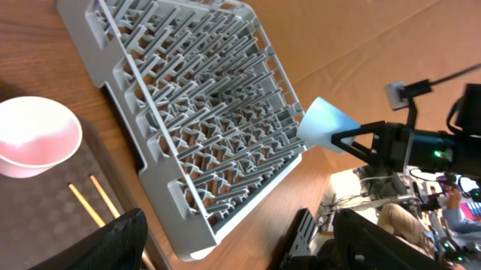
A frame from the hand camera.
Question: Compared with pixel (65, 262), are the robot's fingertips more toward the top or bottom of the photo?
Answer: The robot's fingertips are nearer the top of the photo than pixel (65, 262).

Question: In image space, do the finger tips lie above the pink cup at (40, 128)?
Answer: No.

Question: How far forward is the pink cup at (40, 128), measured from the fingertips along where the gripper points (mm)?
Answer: 177 mm forward.

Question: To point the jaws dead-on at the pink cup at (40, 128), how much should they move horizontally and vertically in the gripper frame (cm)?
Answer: You'd move 22.7 cm left and 4.1 cm down.

